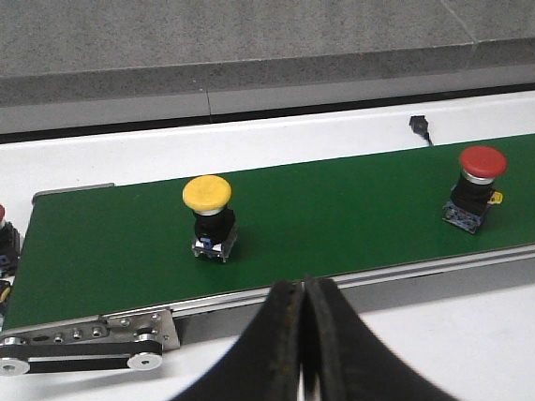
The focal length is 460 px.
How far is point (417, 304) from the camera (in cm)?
45.8
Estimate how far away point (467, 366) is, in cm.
41.6
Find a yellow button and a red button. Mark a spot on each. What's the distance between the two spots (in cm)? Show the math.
Yellow button: pixel (207, 192), depth ≈ 35.8 cm
Red button: pixel (482, 161), depth ≈ 39.4 cm
Gap in the image plane ≈ 22.9 cm
Depth gap = 39.4 - 35.8 = 3.6 cm
Straight-line distance = √(gap in the image plane² + depth gap²) = √(22.9² + 3.6²) = 23.2 cm
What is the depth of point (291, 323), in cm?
9.3
